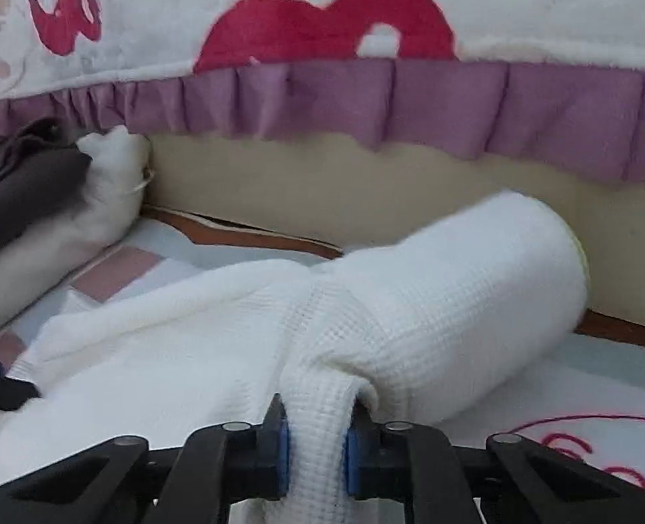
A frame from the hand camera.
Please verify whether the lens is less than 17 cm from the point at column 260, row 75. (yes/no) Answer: No.
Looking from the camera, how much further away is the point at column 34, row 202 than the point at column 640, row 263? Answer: 16 cm behind.
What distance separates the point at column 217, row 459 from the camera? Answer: Estimated at 8 cm.
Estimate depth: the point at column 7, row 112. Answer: The depth is 50 cm.
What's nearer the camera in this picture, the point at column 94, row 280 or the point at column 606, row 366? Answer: The point at column 606, row 366, by the look of it.
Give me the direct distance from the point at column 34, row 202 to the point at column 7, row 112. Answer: Looks like 26 cm.
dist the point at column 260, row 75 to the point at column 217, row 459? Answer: Around 25 cm.
